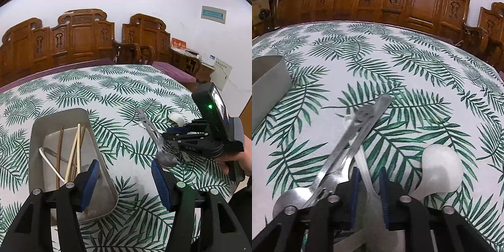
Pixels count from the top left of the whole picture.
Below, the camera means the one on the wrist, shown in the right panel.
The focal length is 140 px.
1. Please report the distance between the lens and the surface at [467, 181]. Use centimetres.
13 cm.
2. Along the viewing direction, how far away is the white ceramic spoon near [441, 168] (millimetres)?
129 mm.
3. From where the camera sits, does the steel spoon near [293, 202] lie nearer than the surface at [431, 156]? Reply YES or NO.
YES.
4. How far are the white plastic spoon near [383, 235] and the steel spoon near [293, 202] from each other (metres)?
0.08 m.
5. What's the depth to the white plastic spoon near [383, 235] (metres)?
0.09 m.
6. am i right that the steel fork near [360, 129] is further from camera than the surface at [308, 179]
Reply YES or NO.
YES.
